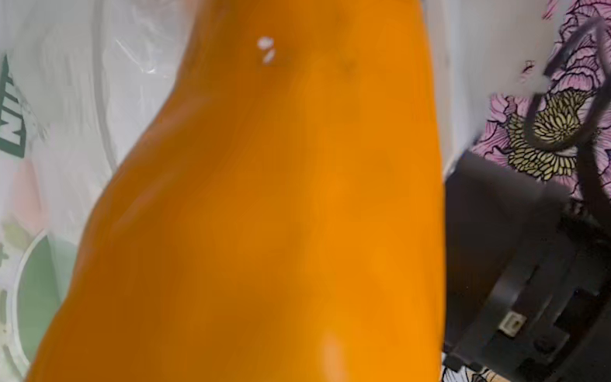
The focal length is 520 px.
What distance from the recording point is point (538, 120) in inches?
28.82

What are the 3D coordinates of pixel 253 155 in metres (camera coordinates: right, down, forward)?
(-0.007, -0.004, 0.071)

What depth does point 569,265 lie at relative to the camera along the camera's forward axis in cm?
16.7

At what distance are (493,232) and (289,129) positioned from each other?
116mm

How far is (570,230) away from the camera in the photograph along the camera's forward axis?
0.170 metres

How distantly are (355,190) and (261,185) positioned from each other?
0.013 meters

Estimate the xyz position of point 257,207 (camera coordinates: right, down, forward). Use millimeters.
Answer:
(-7, 2, 68)

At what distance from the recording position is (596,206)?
17.3cm

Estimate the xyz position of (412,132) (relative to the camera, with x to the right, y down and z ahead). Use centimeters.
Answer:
(1.5, -0.7, 8.4)

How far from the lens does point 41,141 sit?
336 mm

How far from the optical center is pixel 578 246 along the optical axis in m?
0.168

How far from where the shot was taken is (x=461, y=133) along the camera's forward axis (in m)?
0.175

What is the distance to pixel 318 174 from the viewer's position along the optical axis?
0.072 meters

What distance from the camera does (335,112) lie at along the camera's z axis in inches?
2.99
